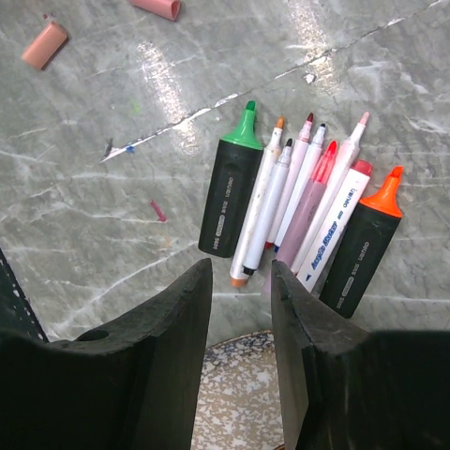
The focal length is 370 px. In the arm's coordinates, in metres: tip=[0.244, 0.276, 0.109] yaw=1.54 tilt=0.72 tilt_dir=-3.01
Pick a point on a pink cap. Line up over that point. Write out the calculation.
Pink cap: pixel (361, 166)
Where the gripper would land: (263, 230)
Error right in the image ≈ 0.057 m
Error up in the image ≈ 0.040 m
Image right, in the arm's axes = (cos(yaw), sin(yaw)) = (cos(1.54), sin(1.54)) = (0.031, 1.000)
Image up, in the arm's axes = (-sin(yaw), cos(yaw)) = (-1.000, 0.031)
Move = error right · image right + error up · image up = 0.057 · (0.031, 1.000) + 0.040 · (-1.000, 0.031) = (-0.038, 0.058) m
Goal = tip + move = (0.244, 0.276) + (-0.038, 0.058) = (0.206, 0.334) m
Distance to move = √((-0.038)² + 0.058²) = 0.069 m
Lined up to begin with (within 0.02 m)? 0.069 ≥ 0.02, so no
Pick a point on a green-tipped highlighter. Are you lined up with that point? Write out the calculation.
Green-tipped highlighter: pixel (240, 149)
Where the gripper would land: (263, 230)
Error right in the image ≈ -0.015 m
Error up in the image ≈ 0.050 m
Image right, in the arm's axes = (cos(yaw), sin(yaw)) = (cos(1.54), sin(1.54)) = (0.031, 1.000)
Image up, in the arm's axes = (-sin(yaw), cos(yaw)) = (-1.000, 0.031)
Move = error right · image right + error up · image up = -0.015 · (0.031, 1.000) + 0.050 · (-1.000, 0.031) = (-0.050, -0.013) m
Goal = tip + move = (0.244, 0.276) + (-0.050, -0.013) = (0.194, 0.263) m
Distance to move = √((-0.050)² + (-0.013)²) = 0.052 m
Lined up (within 0.02 m)? 0.052 ≥ 0.02, so no
